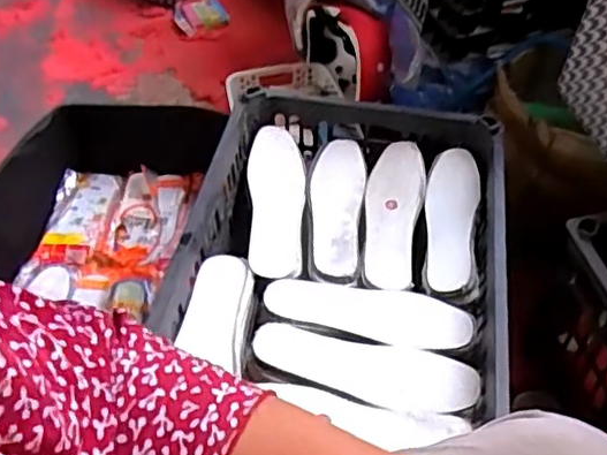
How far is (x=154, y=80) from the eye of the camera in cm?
139.1

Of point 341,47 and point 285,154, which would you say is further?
point 341,47

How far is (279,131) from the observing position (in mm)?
926

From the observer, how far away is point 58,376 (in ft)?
0.945

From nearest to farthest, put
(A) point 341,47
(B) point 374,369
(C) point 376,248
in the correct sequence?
(B) point 374,369 < (C) point 376,248 < (A) point 341,47

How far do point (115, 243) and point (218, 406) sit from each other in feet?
2.564

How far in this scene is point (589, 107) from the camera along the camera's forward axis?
820 mm

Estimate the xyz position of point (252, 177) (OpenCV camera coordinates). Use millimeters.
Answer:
(-64, -64, 883)

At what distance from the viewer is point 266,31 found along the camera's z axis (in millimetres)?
1456

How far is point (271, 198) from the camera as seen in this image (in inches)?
34.04

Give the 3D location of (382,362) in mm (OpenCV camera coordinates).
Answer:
(84, 140, 718)

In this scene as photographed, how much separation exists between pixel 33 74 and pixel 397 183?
3.060 feet

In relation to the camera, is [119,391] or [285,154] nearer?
[119,391]

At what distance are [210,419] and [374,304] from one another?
1.534ft

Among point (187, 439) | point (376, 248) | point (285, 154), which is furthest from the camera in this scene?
point (285, 154)

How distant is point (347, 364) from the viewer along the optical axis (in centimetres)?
72.3

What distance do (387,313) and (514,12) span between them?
46.2cm

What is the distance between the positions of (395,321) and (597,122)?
34.9cm

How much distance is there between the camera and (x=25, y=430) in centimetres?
25.9

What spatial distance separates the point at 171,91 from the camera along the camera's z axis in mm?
1359

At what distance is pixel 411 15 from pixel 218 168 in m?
0.492

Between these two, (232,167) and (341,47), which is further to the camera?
(341,47)

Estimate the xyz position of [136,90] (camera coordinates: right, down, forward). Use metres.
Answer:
(-0.334, -0.277, 1.400)
